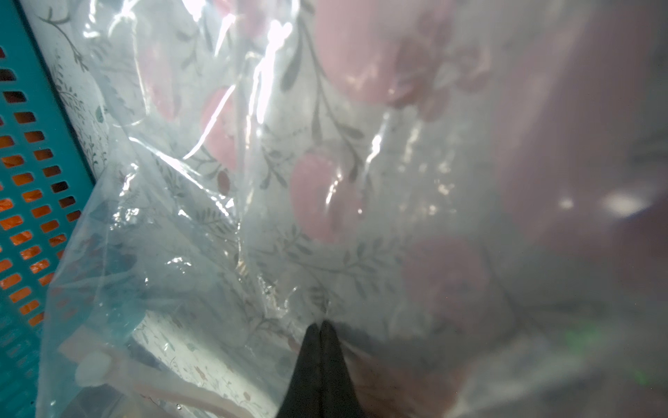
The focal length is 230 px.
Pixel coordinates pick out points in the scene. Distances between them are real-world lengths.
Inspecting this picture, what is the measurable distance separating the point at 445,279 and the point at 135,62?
139mm

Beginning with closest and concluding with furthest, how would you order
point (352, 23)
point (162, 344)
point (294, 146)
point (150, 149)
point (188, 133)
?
point (352, 23), point (294, 146), point (188, 133), point (150, 149), point (162, 344)

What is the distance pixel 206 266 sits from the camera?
0.422 ft

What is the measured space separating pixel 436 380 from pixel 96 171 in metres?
0.239

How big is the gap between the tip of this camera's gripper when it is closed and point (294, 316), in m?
0.016

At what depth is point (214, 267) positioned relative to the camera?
125mm

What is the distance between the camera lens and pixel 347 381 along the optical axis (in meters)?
0.065

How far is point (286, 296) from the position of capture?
0.101m

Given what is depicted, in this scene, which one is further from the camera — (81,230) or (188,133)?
(81,230)

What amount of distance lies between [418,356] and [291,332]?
57 mm

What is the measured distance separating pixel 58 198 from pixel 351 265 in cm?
21.2

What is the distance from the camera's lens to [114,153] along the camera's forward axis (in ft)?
0.463

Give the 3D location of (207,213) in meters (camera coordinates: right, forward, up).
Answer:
(-0.055, 0.111, -0.004)

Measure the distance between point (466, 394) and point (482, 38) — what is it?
0.088 m

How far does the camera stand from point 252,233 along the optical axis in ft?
0.324

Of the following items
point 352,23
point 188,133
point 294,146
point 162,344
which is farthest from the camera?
point 162,344

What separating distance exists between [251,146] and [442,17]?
62mm

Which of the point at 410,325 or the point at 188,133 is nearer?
the point at 410,325

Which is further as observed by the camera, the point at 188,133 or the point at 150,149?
the point at 150,149

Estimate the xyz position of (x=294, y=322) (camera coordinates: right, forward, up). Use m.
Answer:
(-0.013, 0.105, -0.049)

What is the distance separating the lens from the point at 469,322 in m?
0.062

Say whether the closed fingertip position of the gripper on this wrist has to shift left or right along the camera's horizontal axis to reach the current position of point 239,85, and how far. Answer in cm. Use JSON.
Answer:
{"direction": "left", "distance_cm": 2.7}

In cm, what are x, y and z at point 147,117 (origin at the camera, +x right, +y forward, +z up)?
(-8.2, 10.9, 3.8)

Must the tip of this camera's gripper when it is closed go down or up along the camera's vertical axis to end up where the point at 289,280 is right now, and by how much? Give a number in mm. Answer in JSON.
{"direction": "up", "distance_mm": 22}

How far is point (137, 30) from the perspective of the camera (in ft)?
0.295

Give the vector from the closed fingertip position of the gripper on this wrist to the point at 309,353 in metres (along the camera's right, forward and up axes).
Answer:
(-0.005, -0.019, 0.006)

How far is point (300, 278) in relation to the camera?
3.66 inches
